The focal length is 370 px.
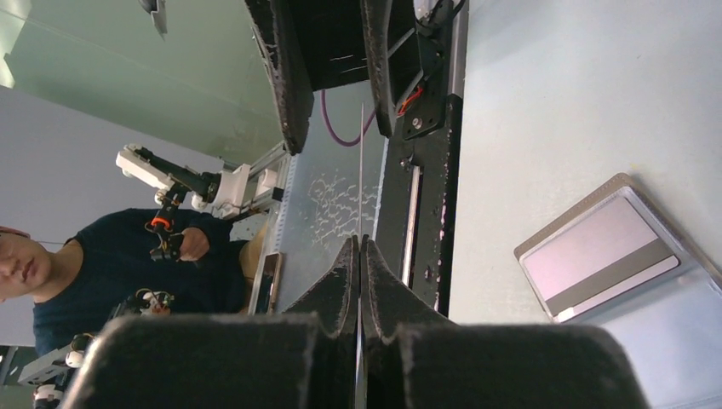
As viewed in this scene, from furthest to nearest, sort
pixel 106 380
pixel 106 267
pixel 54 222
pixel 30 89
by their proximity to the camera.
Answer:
pixel 30 89, pixel 54 222, pixel 106 267, pixel 106 380

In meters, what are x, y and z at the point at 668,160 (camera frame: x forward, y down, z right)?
(0.244, -0.030, 0.205)

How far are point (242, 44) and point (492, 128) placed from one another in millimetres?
1590

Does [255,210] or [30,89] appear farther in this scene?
[30,89]

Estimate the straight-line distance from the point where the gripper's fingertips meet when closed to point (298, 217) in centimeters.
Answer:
60.2

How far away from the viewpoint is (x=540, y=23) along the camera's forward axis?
0.368 m

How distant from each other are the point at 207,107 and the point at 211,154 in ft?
1.200

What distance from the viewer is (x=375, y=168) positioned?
1.789 feet

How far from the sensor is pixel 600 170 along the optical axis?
280mm

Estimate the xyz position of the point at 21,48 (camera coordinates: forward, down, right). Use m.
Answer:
(1.620, -0.695, -1.523)

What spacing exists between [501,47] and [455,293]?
27.2 centimetres

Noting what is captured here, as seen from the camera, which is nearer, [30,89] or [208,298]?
[208,298]

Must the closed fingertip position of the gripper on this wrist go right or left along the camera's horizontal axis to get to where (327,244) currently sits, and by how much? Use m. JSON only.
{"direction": "left", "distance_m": 0.059}

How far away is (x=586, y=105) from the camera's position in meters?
0.304

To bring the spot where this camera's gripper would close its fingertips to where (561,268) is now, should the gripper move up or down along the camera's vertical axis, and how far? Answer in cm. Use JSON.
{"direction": "down", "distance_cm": 3.1}

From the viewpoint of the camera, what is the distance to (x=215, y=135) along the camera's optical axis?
209.0cm

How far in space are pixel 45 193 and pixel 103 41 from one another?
749mm

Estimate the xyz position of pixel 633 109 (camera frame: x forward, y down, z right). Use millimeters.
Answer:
(272, -71, 202)

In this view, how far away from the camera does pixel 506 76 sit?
38.7 centimetres

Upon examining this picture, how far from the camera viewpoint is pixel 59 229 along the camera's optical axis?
5.458 feet

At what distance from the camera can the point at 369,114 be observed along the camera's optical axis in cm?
61.1

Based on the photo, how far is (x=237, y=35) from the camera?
1623 mm

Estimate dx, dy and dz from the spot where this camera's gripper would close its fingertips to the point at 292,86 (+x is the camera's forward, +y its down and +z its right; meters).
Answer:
(0.005, -0.067, -0.029)

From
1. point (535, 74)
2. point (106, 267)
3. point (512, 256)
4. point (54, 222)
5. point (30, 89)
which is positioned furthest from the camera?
point (30, 89)

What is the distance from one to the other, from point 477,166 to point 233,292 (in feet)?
2.801

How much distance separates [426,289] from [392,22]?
28.3 centimetres

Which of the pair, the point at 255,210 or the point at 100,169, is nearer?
the point at 255,210
